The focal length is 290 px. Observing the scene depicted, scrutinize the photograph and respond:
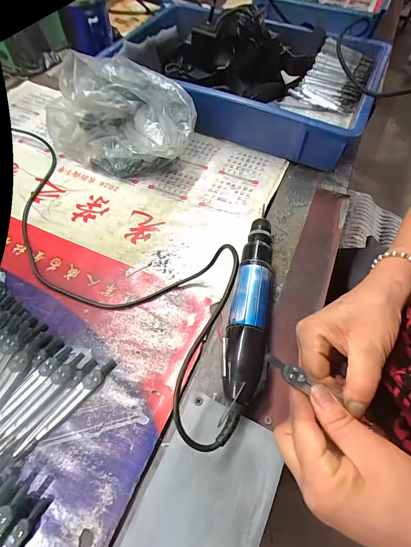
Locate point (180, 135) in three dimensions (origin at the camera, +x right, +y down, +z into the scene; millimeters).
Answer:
(-33, -185, 390)

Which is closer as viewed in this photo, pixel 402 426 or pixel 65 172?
pixel 402 426

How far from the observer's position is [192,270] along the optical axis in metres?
0.350

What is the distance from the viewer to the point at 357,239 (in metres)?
1.023

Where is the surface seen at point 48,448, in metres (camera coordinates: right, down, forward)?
(-0.139, 0.156, 0.259)

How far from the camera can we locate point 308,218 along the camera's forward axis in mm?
393

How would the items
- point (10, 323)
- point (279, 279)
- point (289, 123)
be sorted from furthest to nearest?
1. point (289, 123)
2. point (279, 279)
3. point (10, 323)

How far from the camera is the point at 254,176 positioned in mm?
436

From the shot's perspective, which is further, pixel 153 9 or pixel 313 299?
pixel 153 9

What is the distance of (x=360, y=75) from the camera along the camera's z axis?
501 mm

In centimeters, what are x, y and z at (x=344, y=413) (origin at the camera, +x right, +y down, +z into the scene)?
(10.0, 10.1, 20.9)

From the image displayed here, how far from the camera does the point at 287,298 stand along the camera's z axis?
0.333 meters

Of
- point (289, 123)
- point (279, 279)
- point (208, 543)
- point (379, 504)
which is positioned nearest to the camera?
point (379, 504)

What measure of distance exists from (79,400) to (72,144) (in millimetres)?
380

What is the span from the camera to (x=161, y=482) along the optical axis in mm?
238

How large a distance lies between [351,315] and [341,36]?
1.645 ft

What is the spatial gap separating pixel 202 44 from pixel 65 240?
17.13 inches

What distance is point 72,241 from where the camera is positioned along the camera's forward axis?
14.73 inches

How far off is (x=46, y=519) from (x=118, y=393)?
0.341ft

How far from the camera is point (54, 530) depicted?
23.0 centimetres

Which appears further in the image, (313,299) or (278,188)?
(278,188)

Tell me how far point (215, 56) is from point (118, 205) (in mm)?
367

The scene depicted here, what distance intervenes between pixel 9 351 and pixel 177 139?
313 mm
